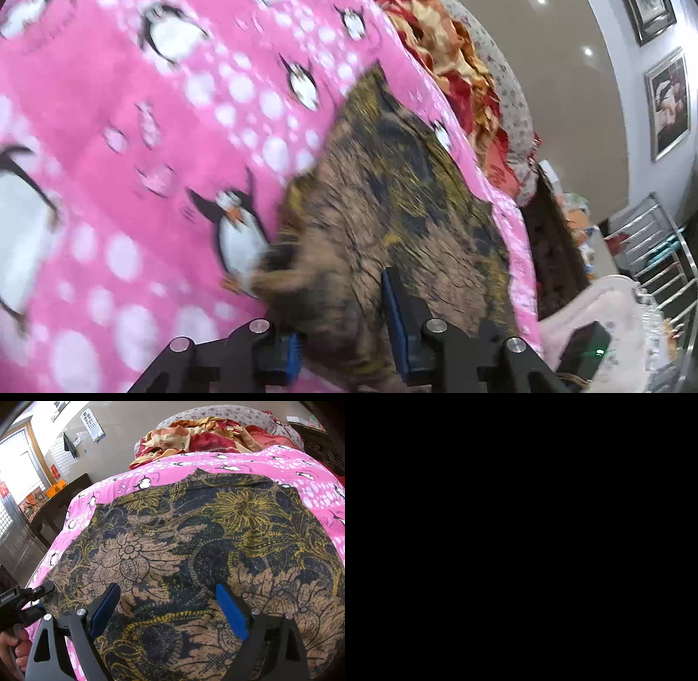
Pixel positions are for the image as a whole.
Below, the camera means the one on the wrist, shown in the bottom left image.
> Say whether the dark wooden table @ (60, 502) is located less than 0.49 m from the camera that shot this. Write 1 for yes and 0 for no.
0
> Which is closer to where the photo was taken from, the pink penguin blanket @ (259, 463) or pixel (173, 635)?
pixel (173, 635)
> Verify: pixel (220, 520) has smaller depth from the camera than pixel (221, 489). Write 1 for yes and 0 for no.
1
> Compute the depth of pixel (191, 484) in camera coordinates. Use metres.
0.192
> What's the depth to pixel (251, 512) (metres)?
0.130
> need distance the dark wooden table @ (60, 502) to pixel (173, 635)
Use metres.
1.759
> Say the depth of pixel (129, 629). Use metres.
0.096
